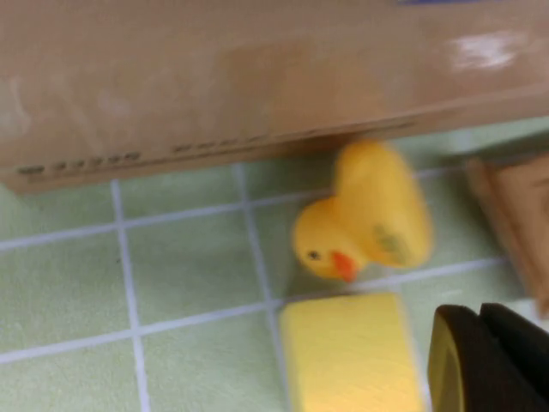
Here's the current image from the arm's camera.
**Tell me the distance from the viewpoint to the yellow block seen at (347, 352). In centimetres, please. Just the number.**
16.6

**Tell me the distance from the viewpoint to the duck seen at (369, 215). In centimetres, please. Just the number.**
18.8

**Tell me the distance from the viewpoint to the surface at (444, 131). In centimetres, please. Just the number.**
23.8

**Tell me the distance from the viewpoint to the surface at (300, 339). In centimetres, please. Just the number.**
16.7

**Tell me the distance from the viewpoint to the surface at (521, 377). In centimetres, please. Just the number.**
8.2

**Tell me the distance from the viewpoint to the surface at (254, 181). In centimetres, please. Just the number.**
22.5

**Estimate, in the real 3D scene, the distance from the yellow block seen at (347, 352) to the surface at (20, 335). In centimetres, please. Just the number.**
12.3

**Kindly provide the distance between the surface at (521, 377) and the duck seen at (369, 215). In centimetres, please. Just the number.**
10.9

